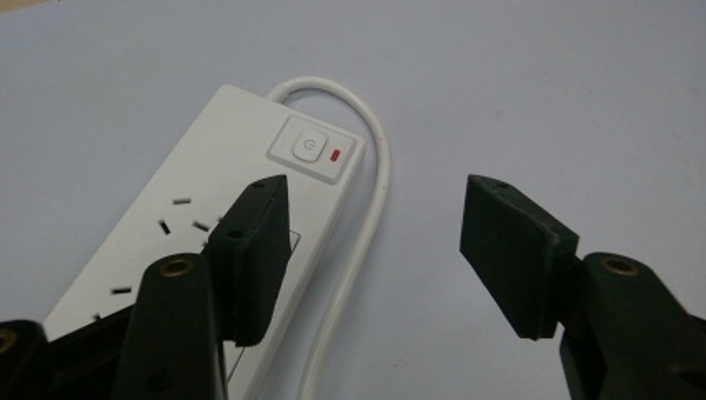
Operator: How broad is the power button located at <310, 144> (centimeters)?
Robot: 1.4 centimeters
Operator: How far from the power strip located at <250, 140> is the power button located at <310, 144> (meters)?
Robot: 0.030 meters
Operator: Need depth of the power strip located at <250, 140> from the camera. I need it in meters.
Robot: 0.181 meters
